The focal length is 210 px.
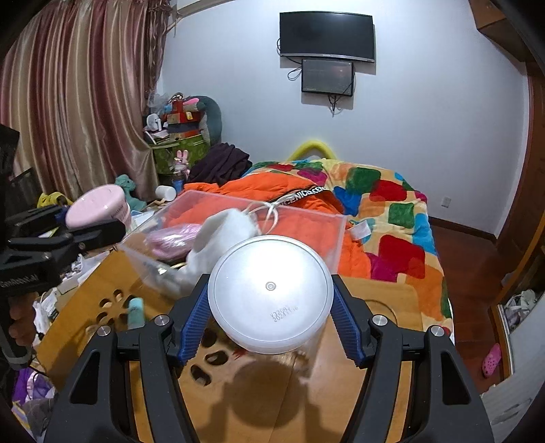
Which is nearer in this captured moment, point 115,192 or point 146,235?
point 115,192

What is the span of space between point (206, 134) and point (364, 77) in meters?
1.410

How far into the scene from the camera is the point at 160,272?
0.214 m

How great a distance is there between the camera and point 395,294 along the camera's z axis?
243 mm

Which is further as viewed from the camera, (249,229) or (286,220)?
(286,220)

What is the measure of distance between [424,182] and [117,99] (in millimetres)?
2766

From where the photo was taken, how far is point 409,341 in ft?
0.198

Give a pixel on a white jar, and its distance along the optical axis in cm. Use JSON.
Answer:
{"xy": [271, 293], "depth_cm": 9.6}

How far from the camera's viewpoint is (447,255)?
3.994ft

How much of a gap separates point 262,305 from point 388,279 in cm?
45.9

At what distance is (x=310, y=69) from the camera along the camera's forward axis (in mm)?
1231

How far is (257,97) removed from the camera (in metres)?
1.554

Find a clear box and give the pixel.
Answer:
(307,218)

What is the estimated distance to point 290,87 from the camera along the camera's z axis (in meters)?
1.430

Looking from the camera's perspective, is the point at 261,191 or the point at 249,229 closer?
the point at 249,229

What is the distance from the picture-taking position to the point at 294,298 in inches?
3.73

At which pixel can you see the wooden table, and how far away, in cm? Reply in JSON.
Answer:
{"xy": [385, 307], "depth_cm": 23.0}

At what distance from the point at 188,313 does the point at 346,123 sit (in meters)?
1.734

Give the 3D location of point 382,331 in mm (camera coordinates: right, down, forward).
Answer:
(43, 40, 65)

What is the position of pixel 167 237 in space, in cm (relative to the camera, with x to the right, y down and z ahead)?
(-12.7, 1.4, 24.3)
